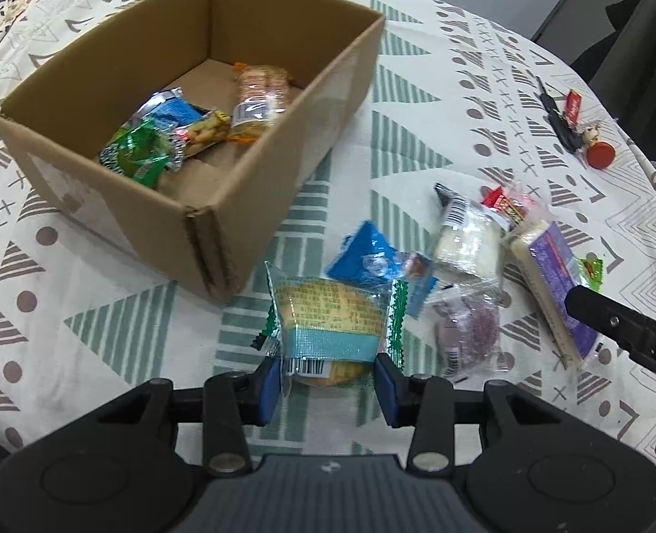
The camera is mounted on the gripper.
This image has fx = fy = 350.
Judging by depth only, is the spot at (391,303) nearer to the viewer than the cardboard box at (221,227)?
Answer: No
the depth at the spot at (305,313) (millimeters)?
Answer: I'd say 143 mm.
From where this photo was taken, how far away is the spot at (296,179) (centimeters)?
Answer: About 19 cm.
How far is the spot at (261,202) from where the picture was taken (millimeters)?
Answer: Close to 147 mm.
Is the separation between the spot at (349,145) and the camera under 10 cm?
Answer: No
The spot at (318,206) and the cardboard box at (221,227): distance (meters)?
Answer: Somewhere around 0.12 m.
